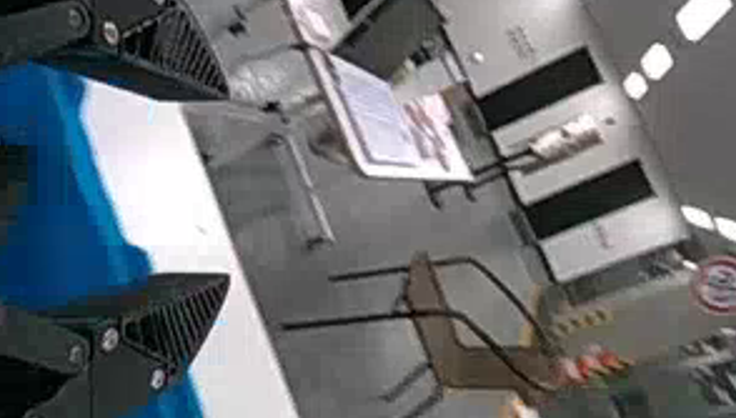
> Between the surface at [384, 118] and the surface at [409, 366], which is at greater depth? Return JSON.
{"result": "surface at [409, 366]"}
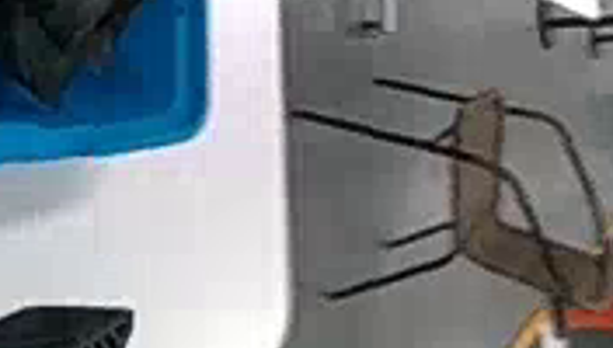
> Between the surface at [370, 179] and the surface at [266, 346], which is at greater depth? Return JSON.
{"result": "surface at [370, 179]"}
